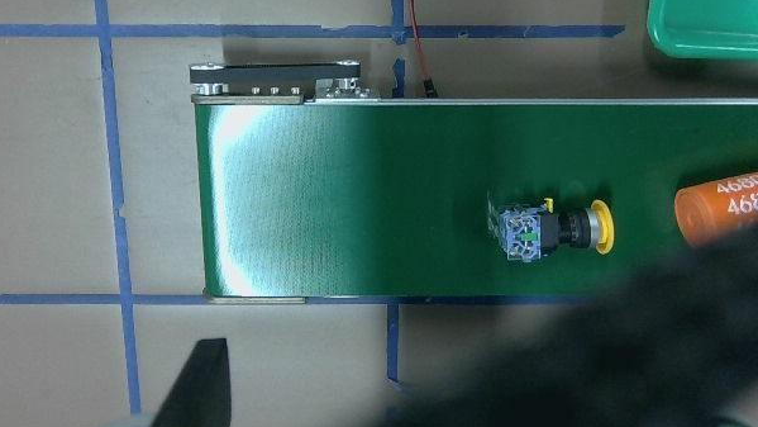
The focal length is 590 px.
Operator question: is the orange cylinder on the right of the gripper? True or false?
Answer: true
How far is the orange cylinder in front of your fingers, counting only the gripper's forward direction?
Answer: 25.8 centimeters
